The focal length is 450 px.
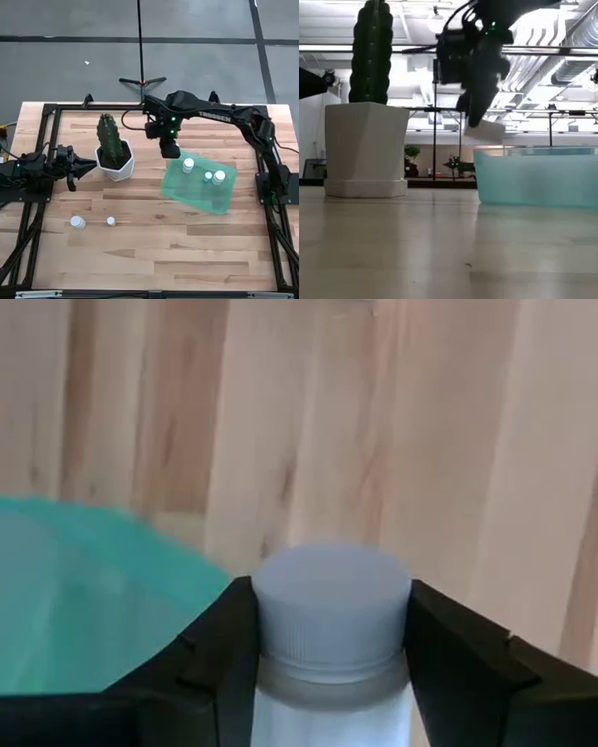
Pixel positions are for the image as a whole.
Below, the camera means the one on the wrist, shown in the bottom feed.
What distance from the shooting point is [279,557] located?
0.343 ft

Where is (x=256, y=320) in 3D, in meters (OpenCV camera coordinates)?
(-0.020, -0.096, 0.211)

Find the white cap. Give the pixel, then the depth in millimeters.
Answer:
(331, 596), 90 millimeters

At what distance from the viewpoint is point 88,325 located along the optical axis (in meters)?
0.22

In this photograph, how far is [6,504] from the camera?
9.49 inches

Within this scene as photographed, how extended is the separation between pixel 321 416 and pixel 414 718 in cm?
15.0

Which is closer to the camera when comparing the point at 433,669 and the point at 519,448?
the point at 433,669

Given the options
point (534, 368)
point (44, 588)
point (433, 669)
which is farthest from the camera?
point (44, 588)

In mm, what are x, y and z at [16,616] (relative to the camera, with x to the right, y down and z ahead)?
(-157, 52, 247)

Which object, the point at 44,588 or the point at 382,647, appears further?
the point at 44,588

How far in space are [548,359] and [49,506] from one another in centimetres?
25.2

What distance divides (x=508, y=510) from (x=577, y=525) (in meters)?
0.03

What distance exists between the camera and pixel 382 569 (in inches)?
3.93

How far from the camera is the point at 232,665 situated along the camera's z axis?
0.07 m

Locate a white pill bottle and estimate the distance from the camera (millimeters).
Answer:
[331,685], 90 millimeters

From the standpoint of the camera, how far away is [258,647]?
0.09 meters

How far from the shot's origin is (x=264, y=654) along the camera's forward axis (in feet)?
0.31

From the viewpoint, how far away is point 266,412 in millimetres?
215

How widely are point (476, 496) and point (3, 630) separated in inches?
10.22
